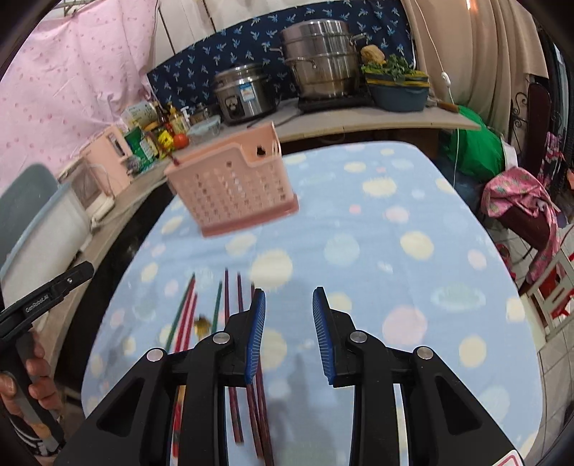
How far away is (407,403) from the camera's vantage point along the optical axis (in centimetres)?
5.4

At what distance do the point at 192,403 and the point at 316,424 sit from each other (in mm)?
171

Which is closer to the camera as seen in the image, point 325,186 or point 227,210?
point 227,210

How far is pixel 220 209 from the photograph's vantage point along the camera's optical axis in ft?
1.163

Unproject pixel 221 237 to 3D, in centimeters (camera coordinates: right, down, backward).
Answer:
(-11.8, -0.6, -38.1)

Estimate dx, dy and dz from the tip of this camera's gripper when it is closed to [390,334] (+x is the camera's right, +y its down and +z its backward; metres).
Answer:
(0.101, 0.058, -0.065)

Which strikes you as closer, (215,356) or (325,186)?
(215,356)

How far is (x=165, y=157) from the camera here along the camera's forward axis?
0.858 meters

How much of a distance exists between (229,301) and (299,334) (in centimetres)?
10.8

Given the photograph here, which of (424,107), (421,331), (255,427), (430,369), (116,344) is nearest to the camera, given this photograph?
(430,369)

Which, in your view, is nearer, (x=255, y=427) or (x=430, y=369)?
(x=430, y=369)

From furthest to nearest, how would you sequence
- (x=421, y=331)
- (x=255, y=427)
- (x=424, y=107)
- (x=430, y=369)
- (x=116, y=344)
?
1. (x=424, y=107)
2. (x=116, y=344)
3. (x=421, y=331)
4. (x=255, y=427)
5. (x=430, y=369)

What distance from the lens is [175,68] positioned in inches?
33.03

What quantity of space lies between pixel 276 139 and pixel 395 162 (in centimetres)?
26.4

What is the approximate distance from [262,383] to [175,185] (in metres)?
0.309

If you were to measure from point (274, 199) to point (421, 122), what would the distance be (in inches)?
20.92

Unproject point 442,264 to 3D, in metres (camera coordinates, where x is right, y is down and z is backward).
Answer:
(0.191, 0.029, -0.227)

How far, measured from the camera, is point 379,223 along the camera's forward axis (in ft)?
0.993

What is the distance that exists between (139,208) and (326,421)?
2.544 ft

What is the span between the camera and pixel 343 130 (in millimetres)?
563

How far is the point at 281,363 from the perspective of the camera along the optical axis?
206mm

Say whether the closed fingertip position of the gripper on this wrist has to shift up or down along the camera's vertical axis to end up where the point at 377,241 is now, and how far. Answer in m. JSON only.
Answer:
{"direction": "up", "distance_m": 0.036}

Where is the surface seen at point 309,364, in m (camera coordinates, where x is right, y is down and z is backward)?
(0.021, 0.124, -0.199)

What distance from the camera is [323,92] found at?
67.1 centimetres

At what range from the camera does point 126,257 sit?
22.80 inches

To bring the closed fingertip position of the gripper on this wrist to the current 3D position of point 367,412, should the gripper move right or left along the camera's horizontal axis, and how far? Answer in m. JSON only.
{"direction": "right", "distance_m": 0.020}

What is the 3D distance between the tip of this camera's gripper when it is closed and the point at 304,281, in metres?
0.144
